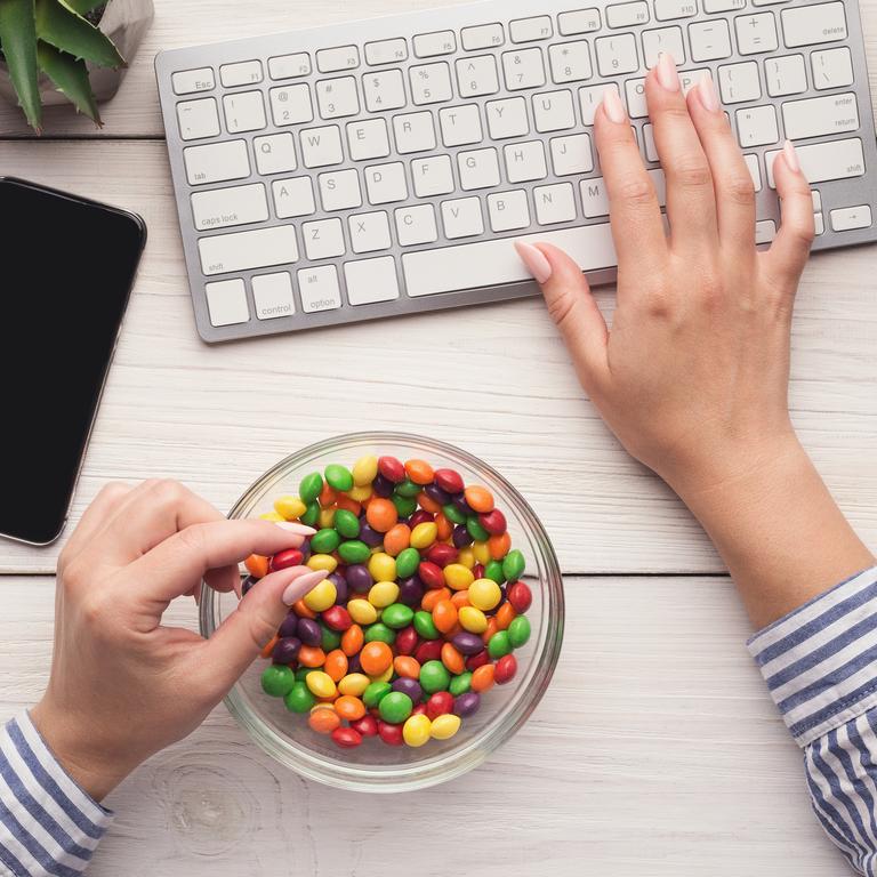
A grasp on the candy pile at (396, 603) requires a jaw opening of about 109mm.
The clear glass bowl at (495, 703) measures 143mm across.
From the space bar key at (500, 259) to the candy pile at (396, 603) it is 143mm.
